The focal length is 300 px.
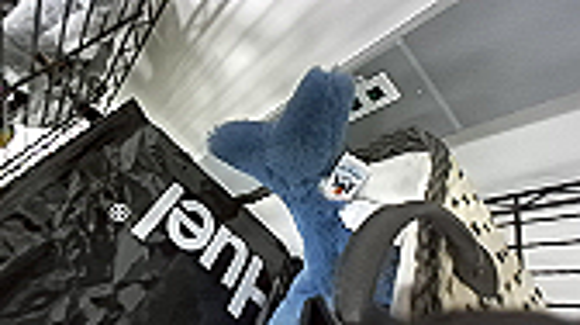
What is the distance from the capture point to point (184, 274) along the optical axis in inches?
11.08

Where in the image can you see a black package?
(129,243)

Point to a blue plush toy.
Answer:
(302, 164)
